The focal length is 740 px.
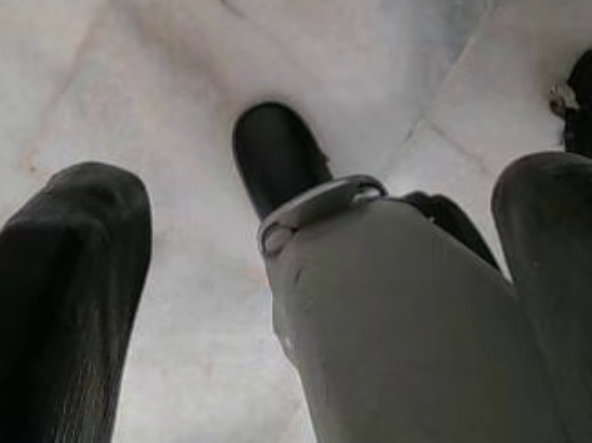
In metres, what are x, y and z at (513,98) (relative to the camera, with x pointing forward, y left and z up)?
(0.639, -0.189, 0.107)

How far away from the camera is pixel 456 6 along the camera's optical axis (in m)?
0.62

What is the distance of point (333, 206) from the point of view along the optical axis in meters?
0.28

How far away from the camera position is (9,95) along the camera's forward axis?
60.7 centimetres

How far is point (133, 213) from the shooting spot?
91 mm

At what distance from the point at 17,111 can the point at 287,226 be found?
0.40 m

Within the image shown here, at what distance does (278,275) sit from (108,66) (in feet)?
1.29

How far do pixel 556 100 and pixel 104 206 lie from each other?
0.62m

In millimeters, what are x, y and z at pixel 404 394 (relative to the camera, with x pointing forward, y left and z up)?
(146, -21, -33)

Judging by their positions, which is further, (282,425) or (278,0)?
(282,425)

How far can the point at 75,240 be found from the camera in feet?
0.24

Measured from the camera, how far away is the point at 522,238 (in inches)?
3.86

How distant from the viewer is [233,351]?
66.7 centimetres

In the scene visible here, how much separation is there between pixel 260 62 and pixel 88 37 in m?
0.15

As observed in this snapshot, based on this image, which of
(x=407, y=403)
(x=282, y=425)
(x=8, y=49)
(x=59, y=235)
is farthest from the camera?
(x=282, y=425)

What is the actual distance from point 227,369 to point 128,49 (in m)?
0.29

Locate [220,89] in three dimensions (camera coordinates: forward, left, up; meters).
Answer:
(0.618, 0.064, 0.112)

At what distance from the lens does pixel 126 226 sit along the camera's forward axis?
87 millimetres

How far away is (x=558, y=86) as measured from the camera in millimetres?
639

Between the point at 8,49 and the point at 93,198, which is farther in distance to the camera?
the point at 8,49

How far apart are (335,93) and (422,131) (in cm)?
8.3

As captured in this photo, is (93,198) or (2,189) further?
(2,189)

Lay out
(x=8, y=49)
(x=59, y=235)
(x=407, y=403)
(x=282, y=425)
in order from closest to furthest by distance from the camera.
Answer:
(x=59, y=235) < (x=407, y=403) < (x=8, y=49) < (x=282, y=425)
